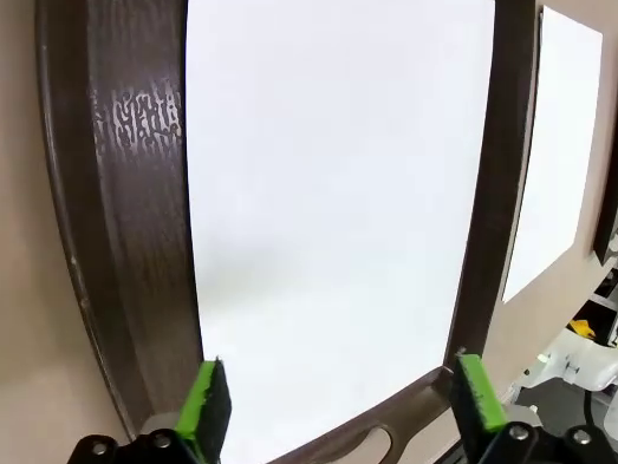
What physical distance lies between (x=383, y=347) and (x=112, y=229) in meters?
0.201

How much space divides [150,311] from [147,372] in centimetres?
3.2

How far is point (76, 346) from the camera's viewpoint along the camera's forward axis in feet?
0.521

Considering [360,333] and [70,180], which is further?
[360,333]

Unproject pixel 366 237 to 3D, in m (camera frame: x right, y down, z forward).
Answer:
(0.032, 0.003, 0.234)

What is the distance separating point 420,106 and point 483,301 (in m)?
0.185

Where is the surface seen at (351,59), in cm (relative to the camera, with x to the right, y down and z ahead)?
(1.9, -8.0, 18.7)

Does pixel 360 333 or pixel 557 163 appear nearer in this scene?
pixel 360 333

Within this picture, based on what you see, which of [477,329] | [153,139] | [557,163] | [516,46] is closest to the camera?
[153,139]

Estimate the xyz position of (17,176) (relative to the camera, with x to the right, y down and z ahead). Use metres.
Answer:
(-0.104, -0.020, 0.126)

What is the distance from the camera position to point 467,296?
0.334 m

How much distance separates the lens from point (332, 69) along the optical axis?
18.3 centimetres

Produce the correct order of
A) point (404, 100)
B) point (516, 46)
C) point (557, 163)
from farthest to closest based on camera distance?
point (557, 163) > point (516, 46) > point (404, 100)

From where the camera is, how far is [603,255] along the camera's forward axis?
604mm

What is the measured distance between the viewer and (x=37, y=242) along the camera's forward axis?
0.451 ft

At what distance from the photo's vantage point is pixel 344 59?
0.185 metres

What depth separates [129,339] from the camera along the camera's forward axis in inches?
6.51

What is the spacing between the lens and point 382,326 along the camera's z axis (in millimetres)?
274

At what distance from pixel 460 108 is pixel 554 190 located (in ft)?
0.811

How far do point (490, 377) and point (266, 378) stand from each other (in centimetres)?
37.6

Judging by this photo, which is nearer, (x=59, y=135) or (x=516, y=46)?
(x=59, y=135)

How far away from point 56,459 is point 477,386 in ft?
0.640

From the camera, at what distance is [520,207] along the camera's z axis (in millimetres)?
370
